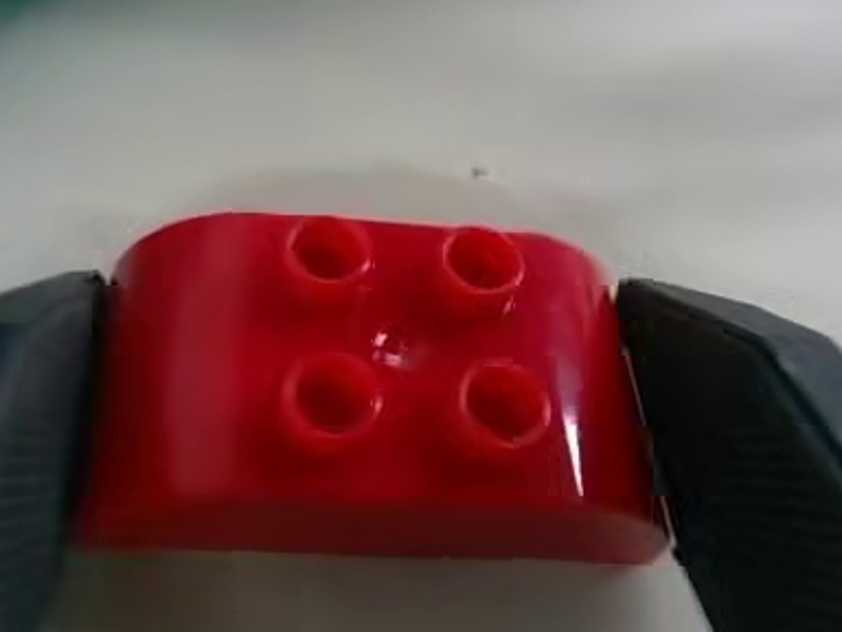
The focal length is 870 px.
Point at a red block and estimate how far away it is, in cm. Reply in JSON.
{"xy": [334, 387], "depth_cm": 8.2}
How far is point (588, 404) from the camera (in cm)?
8.7
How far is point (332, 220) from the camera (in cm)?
9.1
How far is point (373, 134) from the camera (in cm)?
12.3
